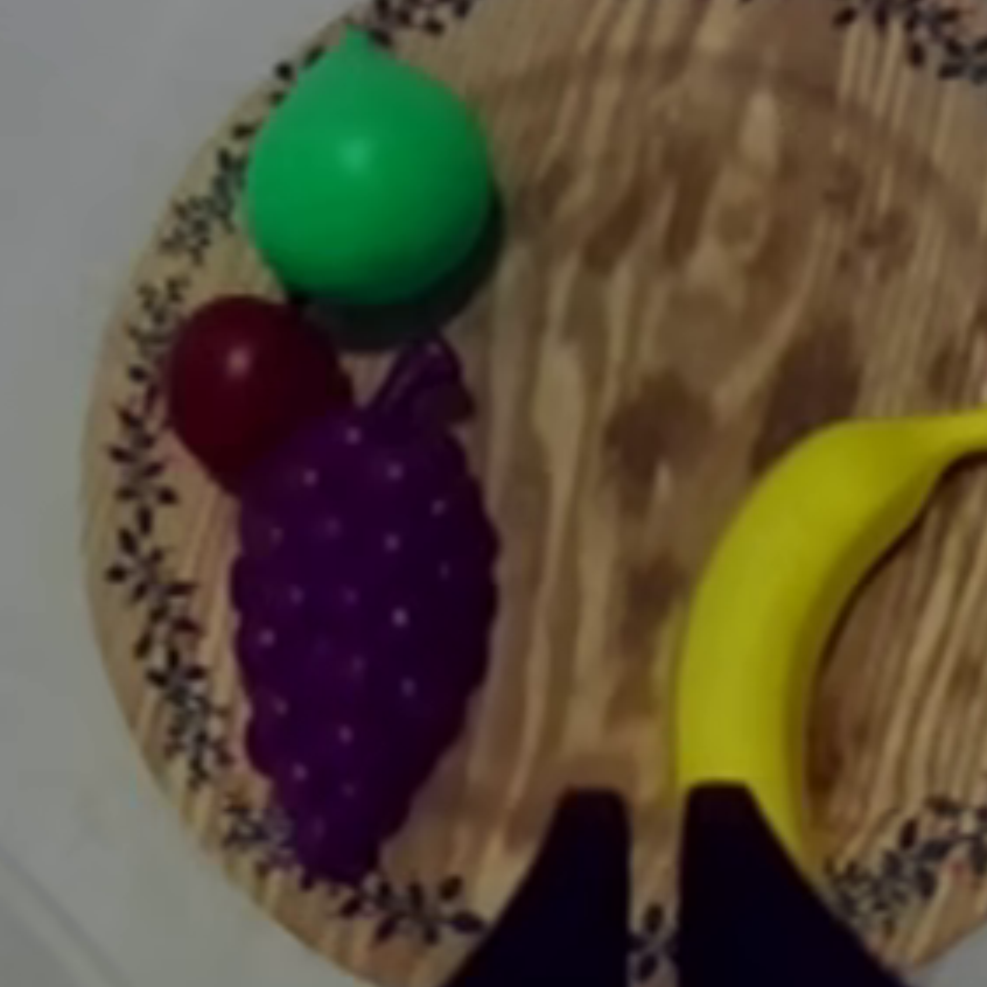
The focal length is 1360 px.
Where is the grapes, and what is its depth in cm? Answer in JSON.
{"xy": [362, 614], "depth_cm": 32.9}
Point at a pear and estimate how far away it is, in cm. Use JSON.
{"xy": [372, 190], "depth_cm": 35.5}
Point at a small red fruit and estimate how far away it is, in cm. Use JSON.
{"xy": [250, 379], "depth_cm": 36.2}
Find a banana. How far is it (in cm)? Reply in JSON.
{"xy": [789, 596], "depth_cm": 32.4}
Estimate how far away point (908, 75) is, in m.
0.375
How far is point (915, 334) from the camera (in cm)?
36.1
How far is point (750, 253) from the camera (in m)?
0.383
